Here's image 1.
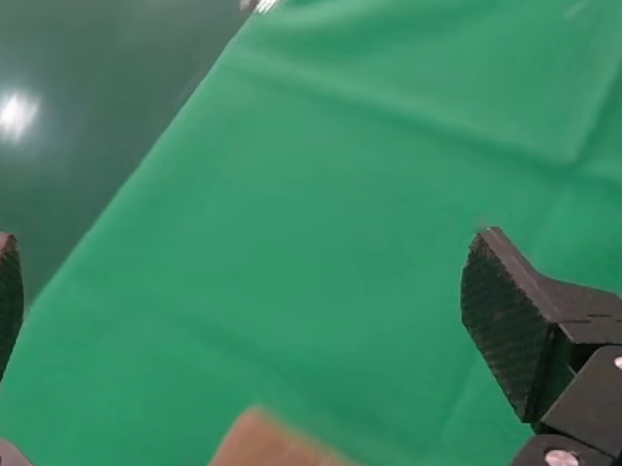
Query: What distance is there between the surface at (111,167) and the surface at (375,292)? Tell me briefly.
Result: About 24.9 centimetres.
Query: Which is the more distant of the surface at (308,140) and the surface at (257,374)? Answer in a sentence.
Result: The surface at (308,140) is the more distant one.
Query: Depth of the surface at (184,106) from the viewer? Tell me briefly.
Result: Depth: 61.1 centimetres.
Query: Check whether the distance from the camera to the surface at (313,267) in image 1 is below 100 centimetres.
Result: yes
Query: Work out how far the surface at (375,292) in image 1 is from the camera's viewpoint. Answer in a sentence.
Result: It's about 52.9 centimetres away.
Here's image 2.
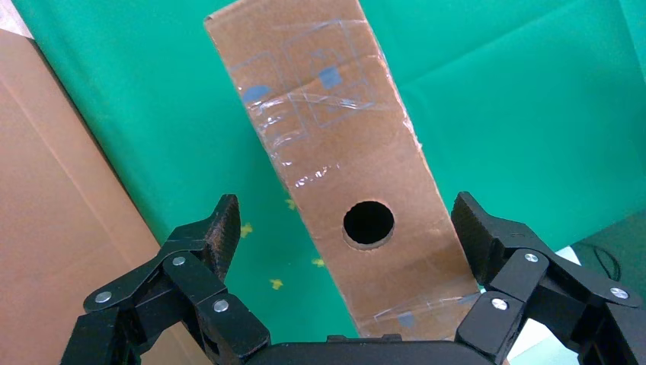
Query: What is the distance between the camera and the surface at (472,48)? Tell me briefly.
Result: Roughly 31.5 centimetres from the viewpoint.
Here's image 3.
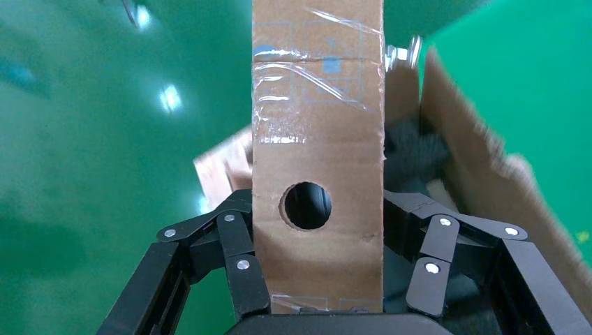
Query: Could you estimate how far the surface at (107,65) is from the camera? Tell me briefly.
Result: 62.6 centimetres or so.
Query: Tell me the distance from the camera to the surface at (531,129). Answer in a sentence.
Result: I'd estimate 46.8 centimetres.
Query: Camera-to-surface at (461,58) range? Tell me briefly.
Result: Estimated at 51.5 centimetres.
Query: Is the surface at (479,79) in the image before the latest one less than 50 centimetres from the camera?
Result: yes
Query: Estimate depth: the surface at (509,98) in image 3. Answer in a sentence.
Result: Its depth is about 48.3 centimetres.
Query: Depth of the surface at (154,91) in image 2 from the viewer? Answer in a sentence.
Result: I'd estimate 30.0 centimetres.
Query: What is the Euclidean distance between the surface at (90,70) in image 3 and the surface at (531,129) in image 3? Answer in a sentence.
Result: The distance is about 82.6 centimetres.
